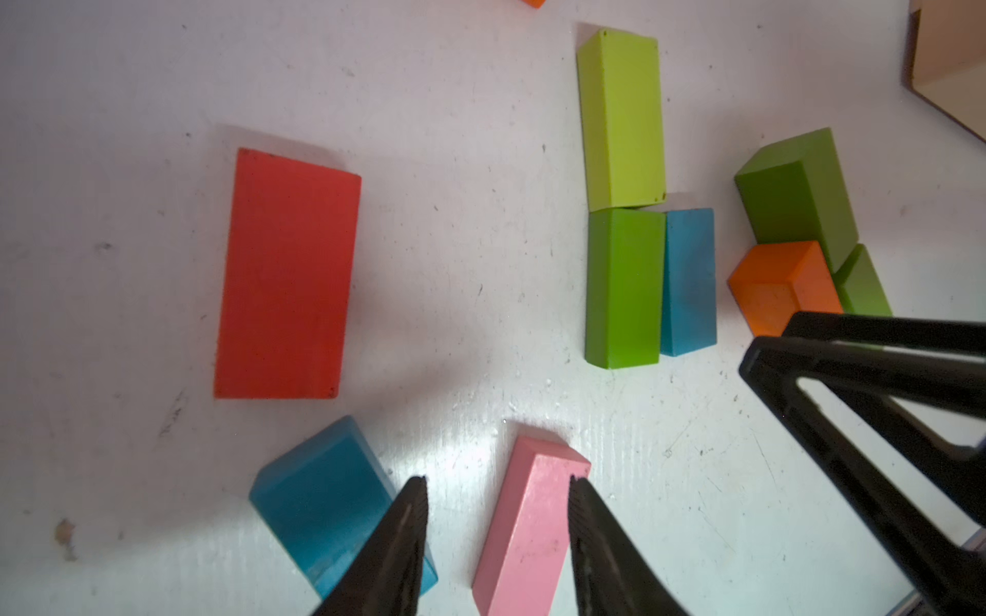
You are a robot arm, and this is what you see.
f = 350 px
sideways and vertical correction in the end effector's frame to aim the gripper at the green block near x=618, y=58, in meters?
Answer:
0.046 to the right and 0.106 up
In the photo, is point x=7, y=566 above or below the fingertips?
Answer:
below
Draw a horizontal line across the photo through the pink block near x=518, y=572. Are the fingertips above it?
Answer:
yes
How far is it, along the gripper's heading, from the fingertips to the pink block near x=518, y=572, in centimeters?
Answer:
1.0
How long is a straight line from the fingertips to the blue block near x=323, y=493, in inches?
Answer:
2.0
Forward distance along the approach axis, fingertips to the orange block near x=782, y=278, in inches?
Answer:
3.5
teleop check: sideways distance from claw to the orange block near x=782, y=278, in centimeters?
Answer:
13.6 to the right
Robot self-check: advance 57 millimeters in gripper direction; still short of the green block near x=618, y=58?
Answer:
yes
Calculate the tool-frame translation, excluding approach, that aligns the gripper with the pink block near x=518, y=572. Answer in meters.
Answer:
0.009 to the right and 0.054 down
